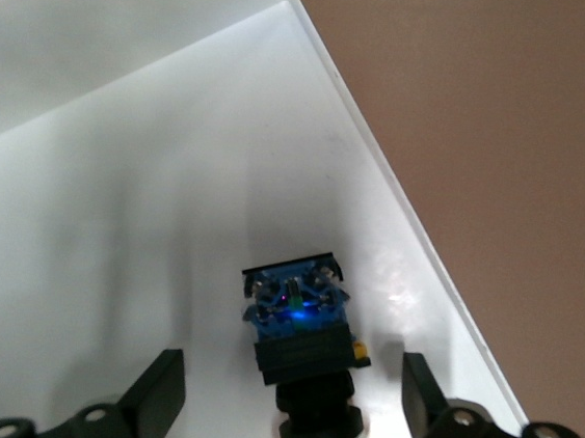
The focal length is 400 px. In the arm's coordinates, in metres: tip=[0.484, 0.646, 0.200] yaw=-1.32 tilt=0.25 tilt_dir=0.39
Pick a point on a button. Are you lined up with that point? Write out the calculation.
Button: at (300, 346)
Going straight down, the gripper lands at: (297, 364)
Offset right in the picture ≈ 0.004 m
Offset up in the picture ≈ 0.012 m
Picture right, in the arm's axes = (cos(yaw), sin(yaw)) = (cos(-1.32), sin(-1.32)) = (0.248, -0.969)
Picture up, in the arm's axes = (-sin(yaw), cos(yaw)) = (0.969, 0.248)
Move = offset right × picture right + offset up × picture up = 0.004 × (0.248, -0.969) + 0.012 × (0.969, 0.248) = (0.013, -0.001) m
Goal = tip + move = (0.484, 0.646) + (0.013, -0.001) = (0.497, 0.645) m
Length of the move = √(0.013² + (-0.001)²) = 0.013 m
Lined up (within 0.02 m)? 0.013 < 0.02, so yes
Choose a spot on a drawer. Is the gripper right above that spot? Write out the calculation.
Drawer: at (145, 175)
Going straight down, the gripper lands at: (297, 364)
Offset right in the picture ≈ -0.065 m
Offset up in the picture ≈ 0.080 m
Picture right, in the arm's axes = (cos(yaw), sin(yaw)) = (cos(-1.32), sin(-1.32)) = (0.248, -0.969)
Picture up, in the arm's axes = (-sin(yaw), cos(yaw)) = (0.969, 0.248)
Move = offset right × picture right + offset up × picture up = -0.065 × (0.248, -0.969) + 0.080 × (0.969, 0.248) = (0.061, 0.083) m
Goal = tip + move = (0.484, 0.646) + (0.061, 0.083) = (0.545, 0.729) m
Length of the move = √(0.061² + 0.083²) = 0.103 m
Lined up (within 0.02 m)? 0.103 ≥ 0.02, so no
